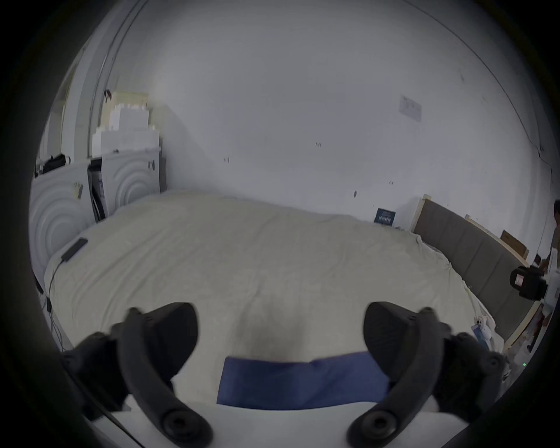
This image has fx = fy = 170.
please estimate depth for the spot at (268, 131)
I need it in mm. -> 1028
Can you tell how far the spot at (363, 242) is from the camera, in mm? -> 793
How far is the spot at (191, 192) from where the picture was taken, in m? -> 1.108
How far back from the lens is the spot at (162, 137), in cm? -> 109.8
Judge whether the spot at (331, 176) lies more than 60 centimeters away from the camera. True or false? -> True.
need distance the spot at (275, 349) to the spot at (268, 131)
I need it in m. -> 1.175
